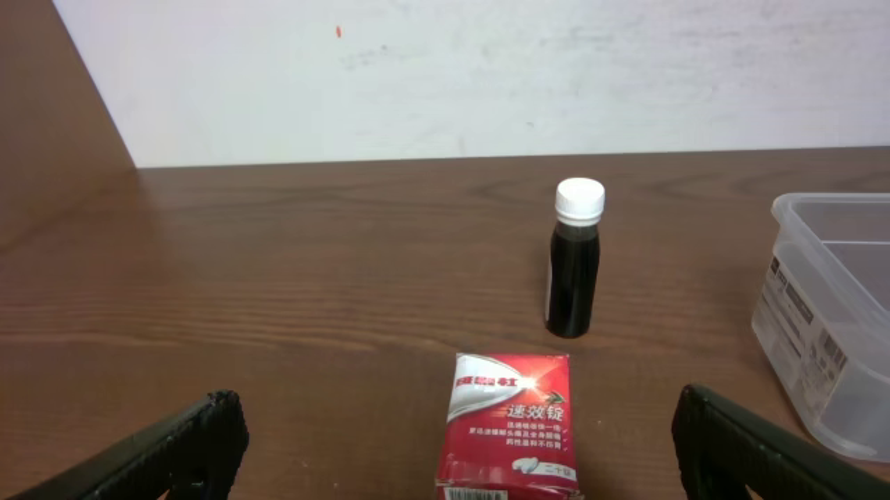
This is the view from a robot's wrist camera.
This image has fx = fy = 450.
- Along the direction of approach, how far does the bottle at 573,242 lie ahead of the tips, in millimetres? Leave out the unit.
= 192
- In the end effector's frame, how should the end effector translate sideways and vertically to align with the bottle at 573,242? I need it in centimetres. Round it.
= right: 8 / down: 5
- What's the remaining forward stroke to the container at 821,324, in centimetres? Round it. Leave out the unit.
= 12
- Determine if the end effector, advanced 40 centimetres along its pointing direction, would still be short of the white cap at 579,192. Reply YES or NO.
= NO
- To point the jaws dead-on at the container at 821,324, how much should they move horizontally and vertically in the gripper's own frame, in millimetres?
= right: 193 / down: 63
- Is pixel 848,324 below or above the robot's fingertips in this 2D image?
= above
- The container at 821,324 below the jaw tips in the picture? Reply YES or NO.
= NO
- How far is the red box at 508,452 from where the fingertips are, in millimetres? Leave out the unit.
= 118
